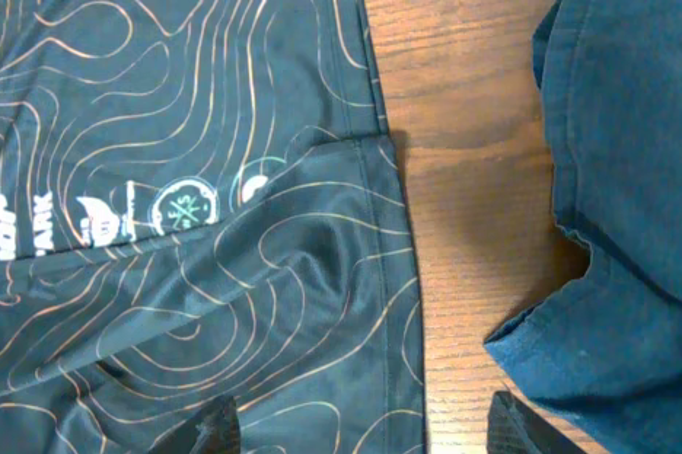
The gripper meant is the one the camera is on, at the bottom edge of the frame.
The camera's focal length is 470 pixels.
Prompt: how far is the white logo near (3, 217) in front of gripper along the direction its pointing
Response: Still 21.2 cm.

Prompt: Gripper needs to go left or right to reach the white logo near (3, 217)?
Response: Left, as far as I can tell.

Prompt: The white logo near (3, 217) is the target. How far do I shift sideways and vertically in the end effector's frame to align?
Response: The gripper should go 23.1 cm to the left and 2.9 cm down.

